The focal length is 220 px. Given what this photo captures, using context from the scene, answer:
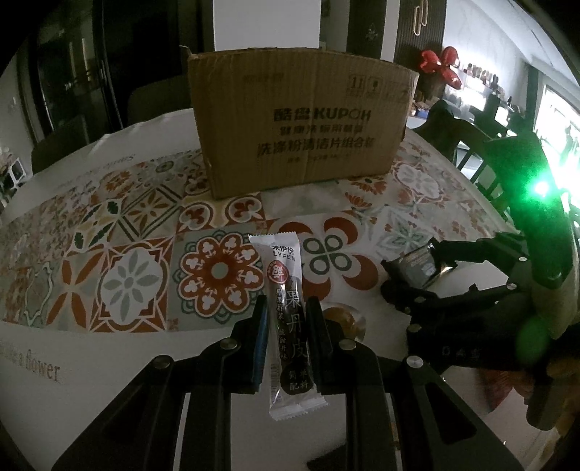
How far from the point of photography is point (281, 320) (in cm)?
10.9

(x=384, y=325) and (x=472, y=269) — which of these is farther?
(x=472, y=269)

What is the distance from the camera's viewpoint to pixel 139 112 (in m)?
0.452

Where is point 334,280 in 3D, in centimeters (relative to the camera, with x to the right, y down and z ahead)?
(3.7, 2.7, 17.1)

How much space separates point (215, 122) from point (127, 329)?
0.185 meters

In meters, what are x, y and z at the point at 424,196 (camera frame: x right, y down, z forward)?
(0.180, -0.065, 0.248)

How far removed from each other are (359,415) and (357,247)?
160 mm

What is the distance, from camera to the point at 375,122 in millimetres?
198

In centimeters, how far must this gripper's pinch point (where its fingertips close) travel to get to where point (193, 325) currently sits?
7.3

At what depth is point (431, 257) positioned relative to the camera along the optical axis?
0.547ft

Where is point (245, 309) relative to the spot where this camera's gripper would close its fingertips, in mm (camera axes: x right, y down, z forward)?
(-30, 11, 25)

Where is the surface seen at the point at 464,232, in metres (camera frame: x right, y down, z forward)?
(0.219, -0.017, 0.211)

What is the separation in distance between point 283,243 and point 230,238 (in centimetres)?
8.0

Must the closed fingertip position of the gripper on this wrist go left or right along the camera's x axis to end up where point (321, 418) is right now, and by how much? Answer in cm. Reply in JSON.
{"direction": "right", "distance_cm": 2.1}

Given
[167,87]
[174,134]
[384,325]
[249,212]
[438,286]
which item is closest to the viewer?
[384,325]

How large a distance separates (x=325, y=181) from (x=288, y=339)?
0.197m

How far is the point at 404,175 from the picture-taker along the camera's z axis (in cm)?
27.8

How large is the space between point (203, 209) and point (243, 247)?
7.1cm

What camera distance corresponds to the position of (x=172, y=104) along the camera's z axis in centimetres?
47.7

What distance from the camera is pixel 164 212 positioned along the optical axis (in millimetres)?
218

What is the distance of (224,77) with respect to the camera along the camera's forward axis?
5.07 inches

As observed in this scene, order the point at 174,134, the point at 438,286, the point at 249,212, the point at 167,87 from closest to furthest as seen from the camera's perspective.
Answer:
the point at 438,286
the point at 249,212
the point at 174,134
the point at 167,87

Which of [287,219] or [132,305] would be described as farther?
[287,219]

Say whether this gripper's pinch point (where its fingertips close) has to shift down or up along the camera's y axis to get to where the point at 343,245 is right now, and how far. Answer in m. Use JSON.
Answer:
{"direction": "up", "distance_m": 0.036}

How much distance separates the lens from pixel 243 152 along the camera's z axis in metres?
0.190

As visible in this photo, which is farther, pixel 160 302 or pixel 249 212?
pixel 249 212

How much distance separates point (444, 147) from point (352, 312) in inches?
24.35
